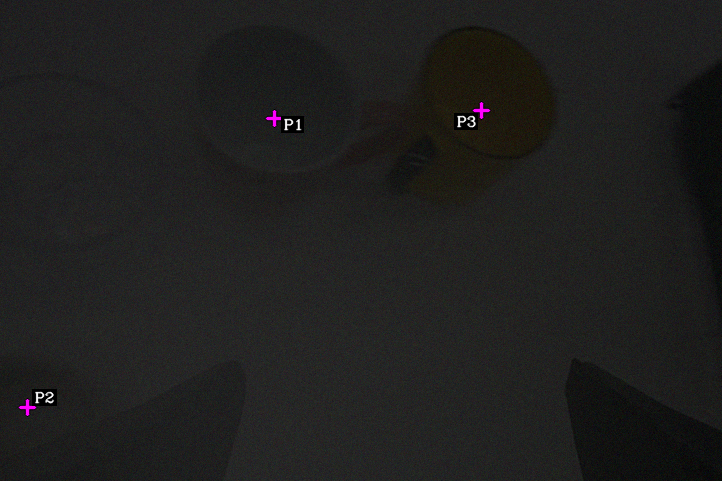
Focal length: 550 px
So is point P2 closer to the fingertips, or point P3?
point P2
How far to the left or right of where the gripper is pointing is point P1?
3.1 inches to the left
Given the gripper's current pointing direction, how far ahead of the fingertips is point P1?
roughly 8.0 inches
